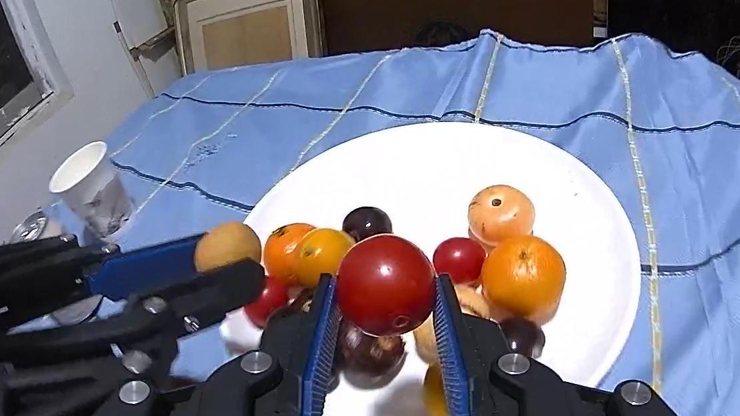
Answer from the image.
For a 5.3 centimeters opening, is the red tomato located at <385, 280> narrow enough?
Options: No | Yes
Yes

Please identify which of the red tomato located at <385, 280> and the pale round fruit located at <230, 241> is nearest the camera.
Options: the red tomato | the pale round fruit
the red tomato

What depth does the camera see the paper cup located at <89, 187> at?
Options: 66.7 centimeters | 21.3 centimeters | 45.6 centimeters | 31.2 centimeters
31.2 centimeters

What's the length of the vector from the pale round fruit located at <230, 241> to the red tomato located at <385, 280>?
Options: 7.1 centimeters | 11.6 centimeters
7.1 centimeters

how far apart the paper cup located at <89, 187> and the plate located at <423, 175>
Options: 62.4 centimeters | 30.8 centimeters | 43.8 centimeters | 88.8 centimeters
30.8 centimeters

